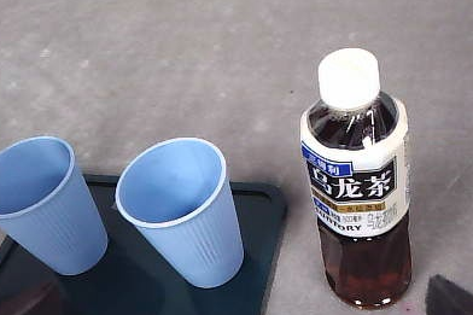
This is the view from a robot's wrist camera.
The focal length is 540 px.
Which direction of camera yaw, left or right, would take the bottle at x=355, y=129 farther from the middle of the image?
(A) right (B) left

(B)

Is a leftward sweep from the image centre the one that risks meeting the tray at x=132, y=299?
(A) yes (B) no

(A)

